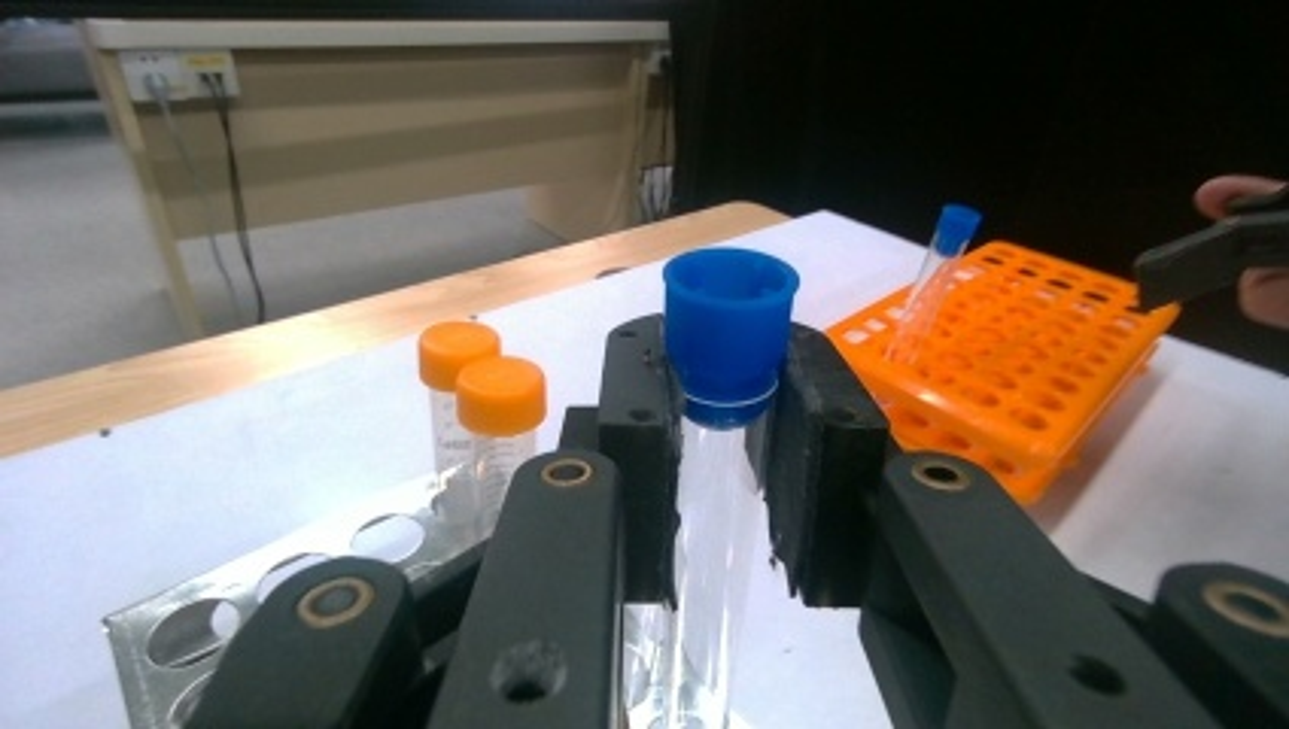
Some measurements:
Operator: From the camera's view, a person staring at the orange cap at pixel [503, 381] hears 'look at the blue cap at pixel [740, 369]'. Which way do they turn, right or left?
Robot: Right
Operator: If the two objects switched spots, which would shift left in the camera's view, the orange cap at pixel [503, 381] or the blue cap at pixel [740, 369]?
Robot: The blue cap
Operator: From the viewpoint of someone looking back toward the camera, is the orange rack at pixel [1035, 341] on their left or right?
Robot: Left
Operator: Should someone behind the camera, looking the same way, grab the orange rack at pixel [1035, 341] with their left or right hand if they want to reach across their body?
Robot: Left
